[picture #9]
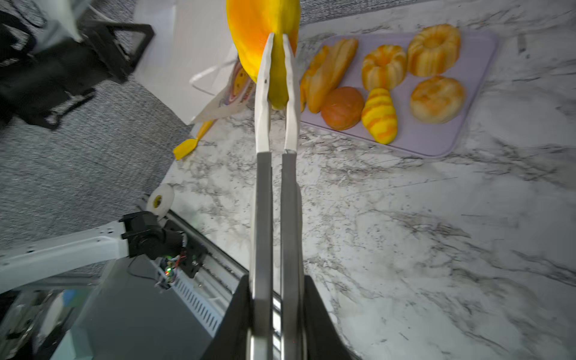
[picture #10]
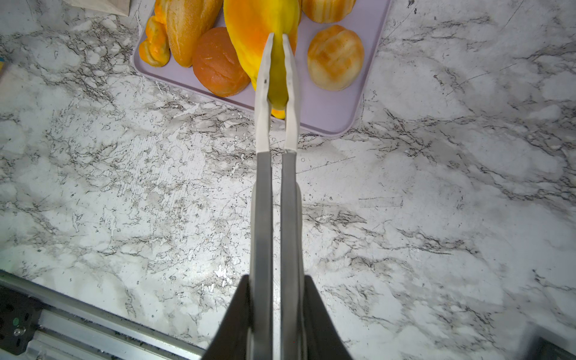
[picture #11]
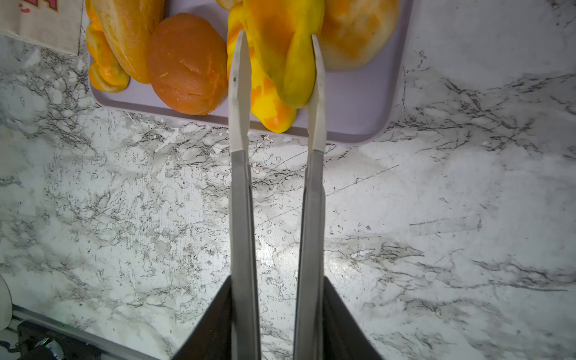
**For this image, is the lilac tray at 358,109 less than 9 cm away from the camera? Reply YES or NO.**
NO

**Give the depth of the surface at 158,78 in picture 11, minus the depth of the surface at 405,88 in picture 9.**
-22.2 cm

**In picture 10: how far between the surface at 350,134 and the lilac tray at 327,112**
4.6 cm

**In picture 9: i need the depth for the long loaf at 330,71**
47.5 cm

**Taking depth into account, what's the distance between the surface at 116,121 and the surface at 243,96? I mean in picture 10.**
22.4 cm

